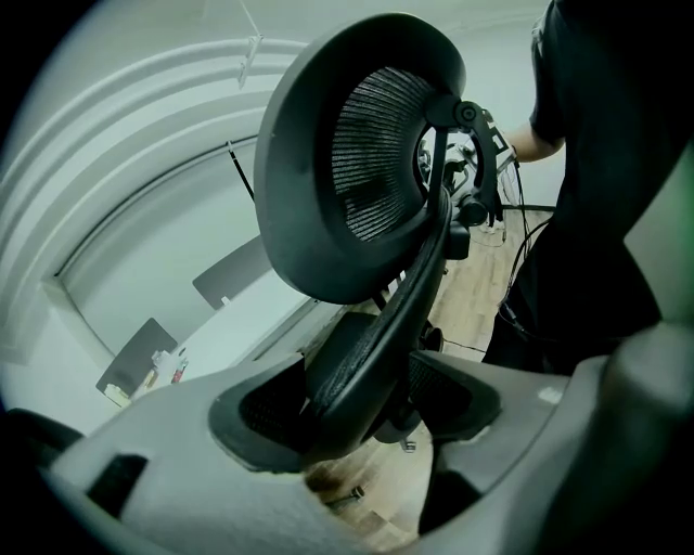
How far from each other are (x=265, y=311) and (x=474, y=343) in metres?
1.252

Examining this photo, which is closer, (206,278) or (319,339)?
(206,278)

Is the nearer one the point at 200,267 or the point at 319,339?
the point at 200,267

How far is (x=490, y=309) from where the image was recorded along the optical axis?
3.280 feet

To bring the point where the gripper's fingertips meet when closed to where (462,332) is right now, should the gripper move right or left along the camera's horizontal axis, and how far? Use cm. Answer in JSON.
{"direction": "right", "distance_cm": 77.2}

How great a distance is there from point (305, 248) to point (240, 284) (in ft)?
3.449

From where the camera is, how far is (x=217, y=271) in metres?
0.826

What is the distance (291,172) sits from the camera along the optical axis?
0.340ft

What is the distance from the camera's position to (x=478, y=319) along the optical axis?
39.00 inches

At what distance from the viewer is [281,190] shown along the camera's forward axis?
0.105 meters

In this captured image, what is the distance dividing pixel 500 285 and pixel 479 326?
1.597ft

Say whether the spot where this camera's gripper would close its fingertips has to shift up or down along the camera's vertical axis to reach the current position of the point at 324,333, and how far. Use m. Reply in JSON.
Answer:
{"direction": "down", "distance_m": 0.498}

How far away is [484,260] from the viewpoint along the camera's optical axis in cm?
139.6

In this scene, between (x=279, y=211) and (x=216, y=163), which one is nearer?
(x=279, y=211)

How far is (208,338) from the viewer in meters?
0.658

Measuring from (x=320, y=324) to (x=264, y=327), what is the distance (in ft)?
3.218

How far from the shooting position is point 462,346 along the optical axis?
905 mm

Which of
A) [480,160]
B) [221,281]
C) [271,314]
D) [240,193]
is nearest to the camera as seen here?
[480,160]

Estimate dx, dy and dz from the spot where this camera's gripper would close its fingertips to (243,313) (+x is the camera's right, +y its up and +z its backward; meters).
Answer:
(-0.552, -0.145, -0.629)

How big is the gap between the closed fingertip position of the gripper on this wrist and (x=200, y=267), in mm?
1365

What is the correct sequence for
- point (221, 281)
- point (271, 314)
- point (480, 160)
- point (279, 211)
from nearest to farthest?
point (279, 211) < point (480, 160) < point (271, 314) < point (221, 281)

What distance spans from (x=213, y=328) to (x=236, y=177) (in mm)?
1101

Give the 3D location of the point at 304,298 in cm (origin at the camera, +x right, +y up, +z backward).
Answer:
(-19.1, -9.9, -66.2)

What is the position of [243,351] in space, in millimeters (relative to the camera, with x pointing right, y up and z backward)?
(-400, -289, -520)

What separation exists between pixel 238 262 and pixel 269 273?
0.213m

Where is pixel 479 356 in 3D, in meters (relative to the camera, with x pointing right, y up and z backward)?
(0.812, -0.510, -0.808)

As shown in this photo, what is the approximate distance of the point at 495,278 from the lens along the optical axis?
3.896 ft
